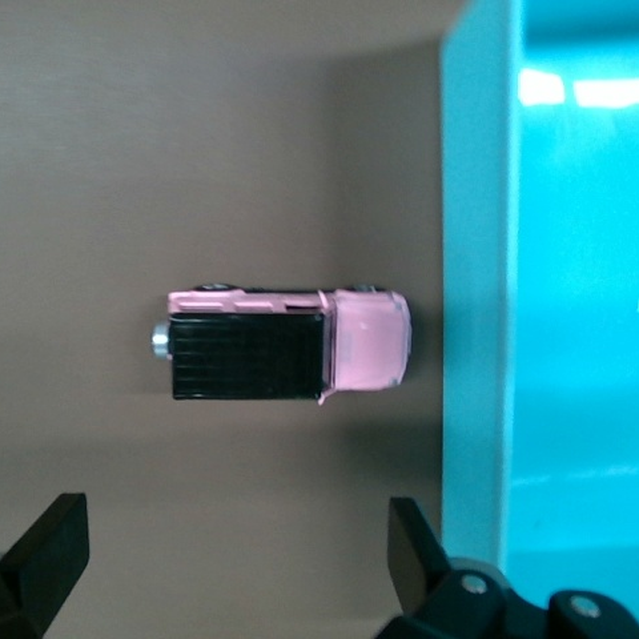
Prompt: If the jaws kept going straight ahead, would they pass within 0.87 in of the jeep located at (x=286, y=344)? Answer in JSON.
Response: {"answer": false}

